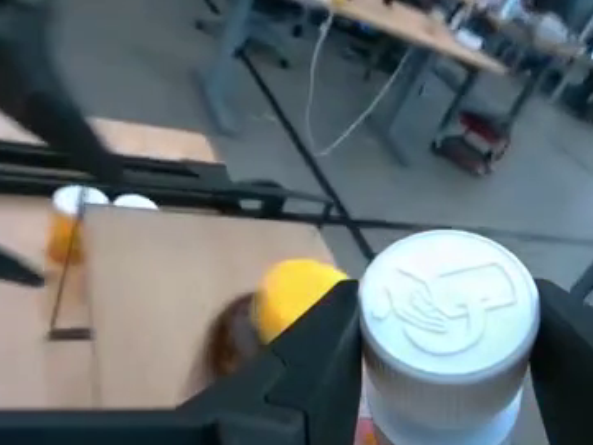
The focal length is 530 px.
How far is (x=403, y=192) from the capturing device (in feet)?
9.470

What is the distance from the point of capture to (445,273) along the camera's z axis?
0.307 feet

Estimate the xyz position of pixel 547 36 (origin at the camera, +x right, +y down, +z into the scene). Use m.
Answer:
(1.640, -1.220, 3.227)

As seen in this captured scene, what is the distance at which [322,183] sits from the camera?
8.725 feet

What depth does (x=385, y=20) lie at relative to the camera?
8.385 feet

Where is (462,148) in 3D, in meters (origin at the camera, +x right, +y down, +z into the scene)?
(1.168, -0.521, 3.599)

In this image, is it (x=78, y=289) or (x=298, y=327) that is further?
(x=78, y=289)

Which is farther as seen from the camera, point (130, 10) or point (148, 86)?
point (130, 10)

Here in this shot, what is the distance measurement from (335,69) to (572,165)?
2409mm

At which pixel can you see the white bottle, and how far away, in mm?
(447, 353), 84 mm

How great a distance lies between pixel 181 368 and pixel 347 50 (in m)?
4.377

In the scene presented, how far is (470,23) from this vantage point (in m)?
3.103

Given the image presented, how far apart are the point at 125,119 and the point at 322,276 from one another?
242.1cm

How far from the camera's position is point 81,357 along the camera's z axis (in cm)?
48.4

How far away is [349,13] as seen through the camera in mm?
2386

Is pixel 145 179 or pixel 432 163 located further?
pixel 432 163

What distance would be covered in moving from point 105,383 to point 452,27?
3260 millimetres

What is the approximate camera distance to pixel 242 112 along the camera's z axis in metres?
2.936
